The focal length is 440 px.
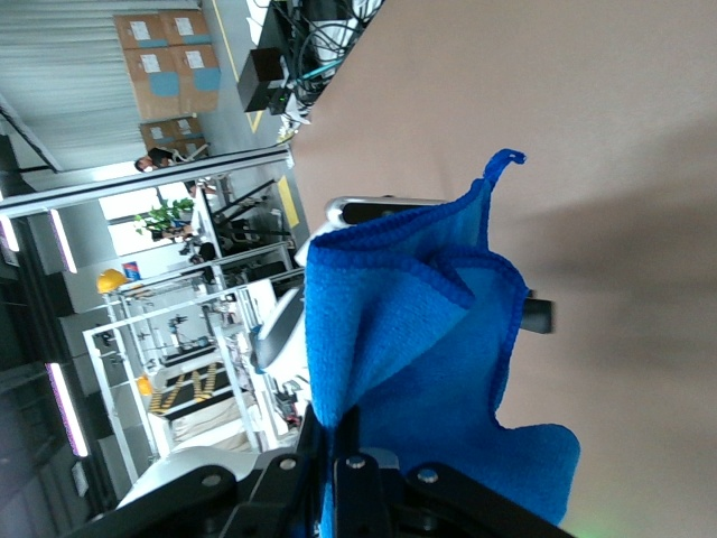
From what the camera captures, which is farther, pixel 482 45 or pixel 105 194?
pixel 105 194

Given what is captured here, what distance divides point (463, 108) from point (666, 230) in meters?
0.323

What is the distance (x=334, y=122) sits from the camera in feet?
3.368

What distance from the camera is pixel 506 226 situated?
0.614 m

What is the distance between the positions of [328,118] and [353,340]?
3.265 ft

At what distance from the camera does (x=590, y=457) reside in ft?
1.917

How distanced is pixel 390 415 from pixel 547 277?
47.4 centimetres

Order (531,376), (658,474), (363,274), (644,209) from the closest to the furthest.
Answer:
(363,274) → (644,209) → (658,474) → (531,376)

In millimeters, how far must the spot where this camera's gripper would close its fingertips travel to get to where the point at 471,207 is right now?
104

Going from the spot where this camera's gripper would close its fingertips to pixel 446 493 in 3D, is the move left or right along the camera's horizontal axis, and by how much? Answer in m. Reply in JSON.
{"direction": "right", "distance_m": 0.031}

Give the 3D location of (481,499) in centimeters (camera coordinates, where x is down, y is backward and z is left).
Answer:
(5.3, -10.0, -2.8)

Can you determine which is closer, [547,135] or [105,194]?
[547,135]

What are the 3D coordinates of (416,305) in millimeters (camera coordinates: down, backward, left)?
(12, -148, -19)

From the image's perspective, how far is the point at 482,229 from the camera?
195 millimetres

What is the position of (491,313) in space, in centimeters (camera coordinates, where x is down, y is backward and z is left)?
(1.7, -17.6, -5.3)

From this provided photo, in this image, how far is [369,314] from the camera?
0.472 feet

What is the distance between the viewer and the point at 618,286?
0.483m

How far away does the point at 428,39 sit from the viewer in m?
0.654

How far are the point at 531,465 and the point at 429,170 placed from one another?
62.3 centimetres

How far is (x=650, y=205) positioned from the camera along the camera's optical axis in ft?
1.404

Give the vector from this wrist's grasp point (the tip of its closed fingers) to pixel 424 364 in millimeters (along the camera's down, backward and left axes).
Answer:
(-23, -4, -35)

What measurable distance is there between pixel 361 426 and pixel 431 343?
1.51 inches

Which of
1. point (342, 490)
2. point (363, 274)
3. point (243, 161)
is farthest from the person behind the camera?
point (243, 161)

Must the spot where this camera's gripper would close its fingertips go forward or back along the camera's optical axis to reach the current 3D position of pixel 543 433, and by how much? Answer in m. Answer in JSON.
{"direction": "forward", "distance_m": 0.023}

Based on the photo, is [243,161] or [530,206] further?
[243,161]

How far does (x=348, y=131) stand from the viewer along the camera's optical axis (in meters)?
0.973

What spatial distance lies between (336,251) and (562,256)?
48.4 centimetres
